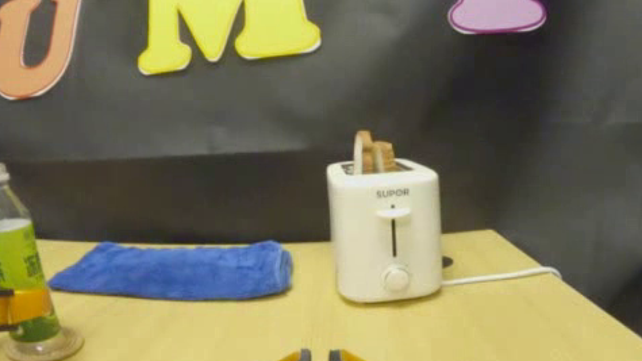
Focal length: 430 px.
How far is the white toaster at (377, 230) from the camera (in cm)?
49.0
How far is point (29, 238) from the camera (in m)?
0.326
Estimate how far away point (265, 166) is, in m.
0.712
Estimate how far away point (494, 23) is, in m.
0.587
